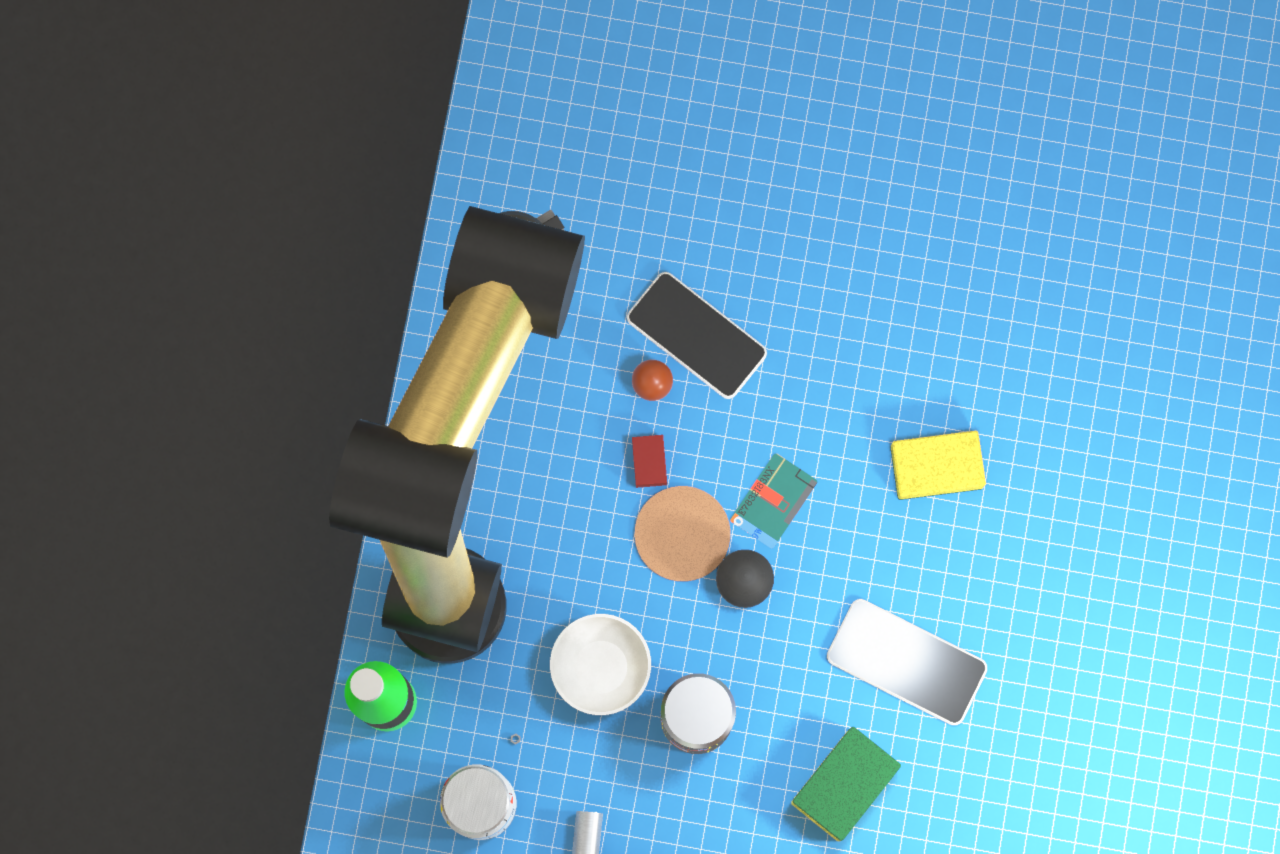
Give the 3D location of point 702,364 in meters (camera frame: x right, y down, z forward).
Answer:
(0.065, -0.065, 3.067)

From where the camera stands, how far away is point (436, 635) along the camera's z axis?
2.906 metres

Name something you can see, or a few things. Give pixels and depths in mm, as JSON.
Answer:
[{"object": "block", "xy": [649, 461], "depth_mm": 3038}]

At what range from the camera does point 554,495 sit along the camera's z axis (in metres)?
3.053

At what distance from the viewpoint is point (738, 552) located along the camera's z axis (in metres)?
2.999

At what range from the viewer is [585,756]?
3.009 meters

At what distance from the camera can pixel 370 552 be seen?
9.987 ft

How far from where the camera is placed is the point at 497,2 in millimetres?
3140

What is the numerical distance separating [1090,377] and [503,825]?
76.5 cm

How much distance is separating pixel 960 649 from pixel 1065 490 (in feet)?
0.655

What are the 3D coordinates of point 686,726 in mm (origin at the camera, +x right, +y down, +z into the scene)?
(46, 294, 2904)

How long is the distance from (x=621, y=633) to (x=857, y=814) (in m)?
0.301

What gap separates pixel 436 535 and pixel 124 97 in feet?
5.218

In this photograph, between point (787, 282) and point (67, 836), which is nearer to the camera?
point (787, 282)

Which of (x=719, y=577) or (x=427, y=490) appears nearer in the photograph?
(x=427, y=490)

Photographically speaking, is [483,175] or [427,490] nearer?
[427,490]

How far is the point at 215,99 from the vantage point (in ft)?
12.388

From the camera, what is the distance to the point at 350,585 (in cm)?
367.3
